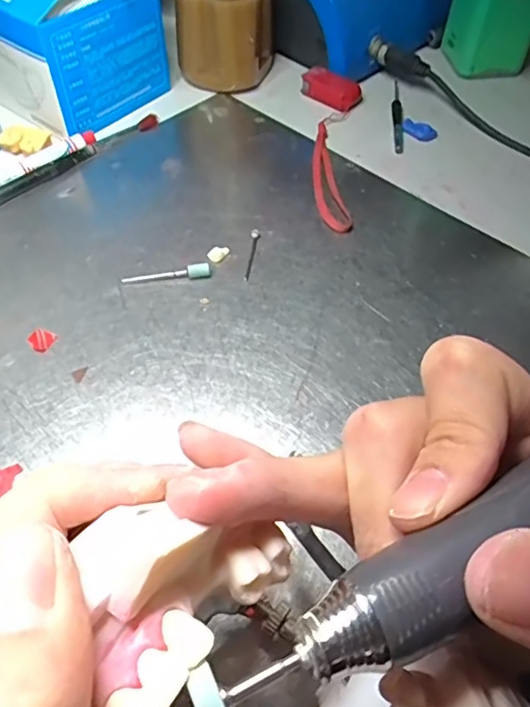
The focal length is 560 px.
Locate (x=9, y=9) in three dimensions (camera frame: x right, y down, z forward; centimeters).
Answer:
(-15.7, -21.2, 34.7)

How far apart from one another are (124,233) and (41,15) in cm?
13.8

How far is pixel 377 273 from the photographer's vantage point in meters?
0.322

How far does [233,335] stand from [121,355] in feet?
0.188

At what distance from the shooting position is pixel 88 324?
29.5cm

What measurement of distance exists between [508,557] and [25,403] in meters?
0.228

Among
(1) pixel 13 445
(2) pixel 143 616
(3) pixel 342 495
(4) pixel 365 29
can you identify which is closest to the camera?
(2) pixel 143 616

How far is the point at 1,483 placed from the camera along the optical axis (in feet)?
0.787

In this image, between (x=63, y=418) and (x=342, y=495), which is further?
(x=63, y=418)

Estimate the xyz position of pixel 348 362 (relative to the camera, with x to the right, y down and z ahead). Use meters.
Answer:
(0.042, 0.005, 0.283)

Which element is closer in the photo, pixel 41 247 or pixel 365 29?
pixel 41 247

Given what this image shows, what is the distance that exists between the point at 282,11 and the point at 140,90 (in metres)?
0.133

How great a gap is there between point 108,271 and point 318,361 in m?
0.131

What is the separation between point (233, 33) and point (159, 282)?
0.217 meters

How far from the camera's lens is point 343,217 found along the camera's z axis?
34.7cm

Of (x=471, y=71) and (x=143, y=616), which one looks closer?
(x=143, y=616)

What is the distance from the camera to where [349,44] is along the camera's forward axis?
42.2 centimetres

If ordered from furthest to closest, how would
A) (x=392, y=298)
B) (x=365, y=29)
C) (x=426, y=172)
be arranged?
(x=365, y=29), (x=426, y=172), (x=392, y=298)

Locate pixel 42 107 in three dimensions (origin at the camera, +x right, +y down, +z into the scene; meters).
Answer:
(-0.153, -0.169, 0.388)

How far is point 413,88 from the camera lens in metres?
0.434

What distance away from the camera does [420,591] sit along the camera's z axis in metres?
0.105

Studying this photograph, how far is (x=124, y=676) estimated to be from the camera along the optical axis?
0.097 m

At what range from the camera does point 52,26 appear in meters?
0.342
